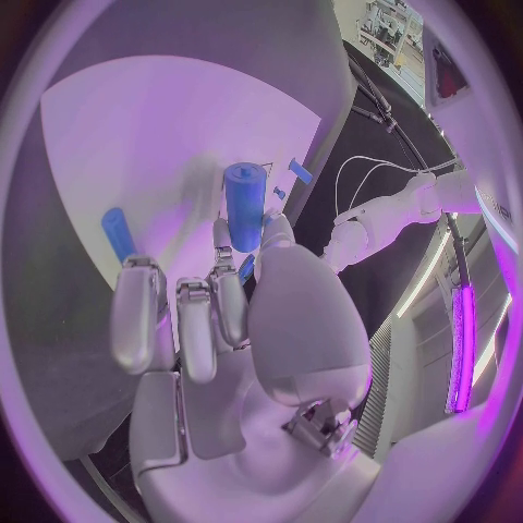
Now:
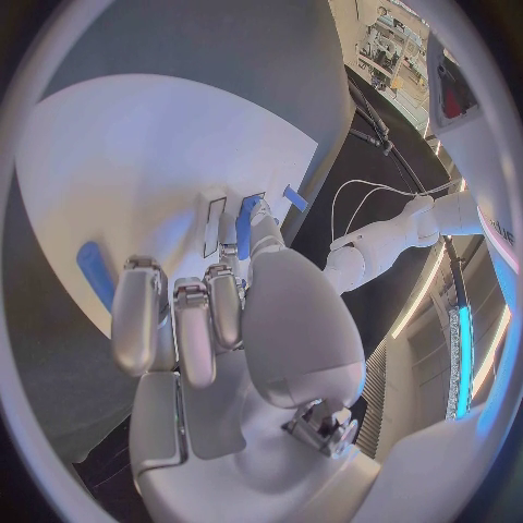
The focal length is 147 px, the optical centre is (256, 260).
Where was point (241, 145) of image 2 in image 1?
[249, 119]
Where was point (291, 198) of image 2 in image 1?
[296, 172]
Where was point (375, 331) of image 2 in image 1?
[379, 308]
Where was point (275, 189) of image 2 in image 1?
[281, 161]
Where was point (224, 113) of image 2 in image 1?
[234, 90]
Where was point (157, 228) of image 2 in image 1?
[174, 197]
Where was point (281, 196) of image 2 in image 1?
[287, 169]
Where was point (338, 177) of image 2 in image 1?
[341, 152]
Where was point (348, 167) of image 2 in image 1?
[351, 143]
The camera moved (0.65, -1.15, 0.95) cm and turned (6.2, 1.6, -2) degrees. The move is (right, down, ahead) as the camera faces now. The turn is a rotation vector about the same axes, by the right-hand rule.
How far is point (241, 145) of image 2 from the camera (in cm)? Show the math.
Match in image 1: (249, 119)
Lens distortion: too large to triangulate
Depth ≈ 11.1 cm
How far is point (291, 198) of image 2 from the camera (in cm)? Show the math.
Match in image 1: (296, 172)
Lens distortion: too large to triangulate
Depth ≈ 23.0 cm
